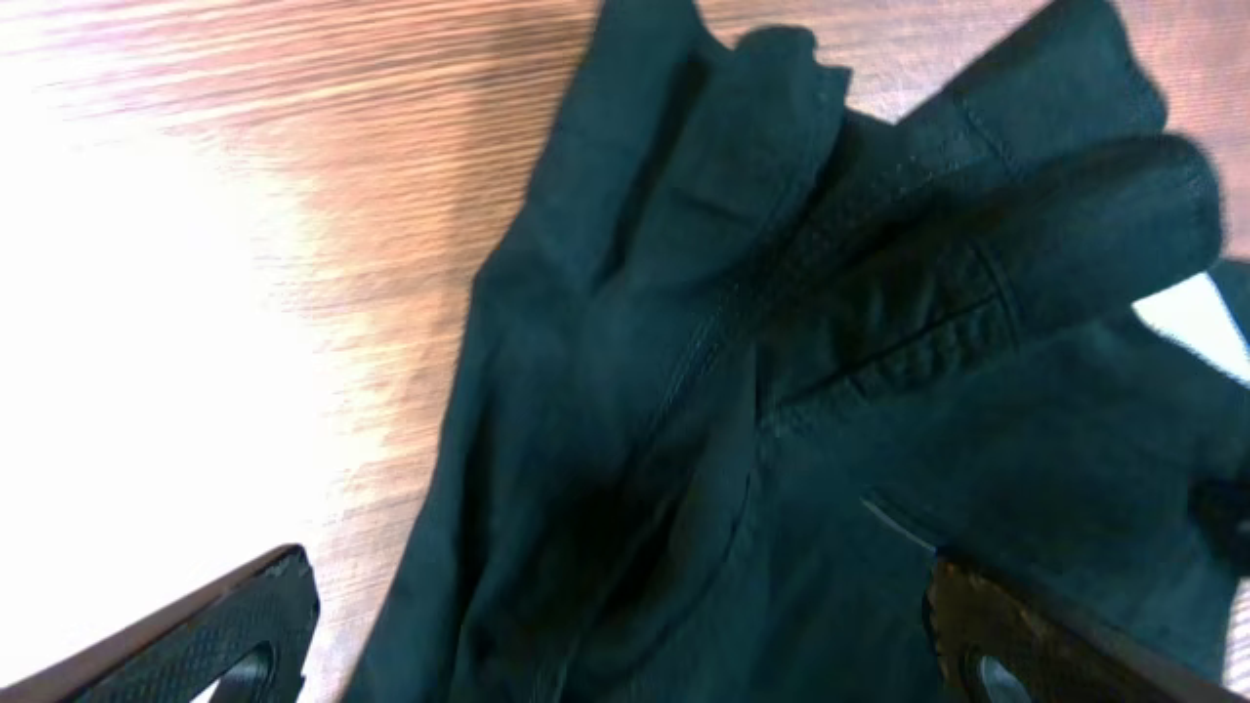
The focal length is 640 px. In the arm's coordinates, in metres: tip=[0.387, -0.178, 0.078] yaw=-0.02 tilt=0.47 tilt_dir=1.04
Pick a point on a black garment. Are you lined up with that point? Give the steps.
Black garment: pixel (813, 373)
Where the gripper would land: (547, 456)
Offset right in the image ~ 0.073 m
Offset up in the image ~ 0.024 m
Image right, in the arm's axes = (cos(yaw), sin(yaw)) = (cos(-0.02), sin(-0.02)) = (1.000, -0.020)
Image up, in the arm's axes = (-sin(yaw), cos(yaw)) = (0.020, 1.000)
Move = offset right * image right + offset up * image up = 0.073 * (1.000, -0.020) + 0.024 * (0.020, 1.000) = (0.073, 0.023) m
New position = tip + move = (0.387, -0.178) + (0.073, 0.023) = (0.460, -0.155) m
Length of the move = sqrt(0.073**2 + 0.023**2) = 0.077 m
Lined up (within 0.02 m)? 0.077 >= 0.02, so no
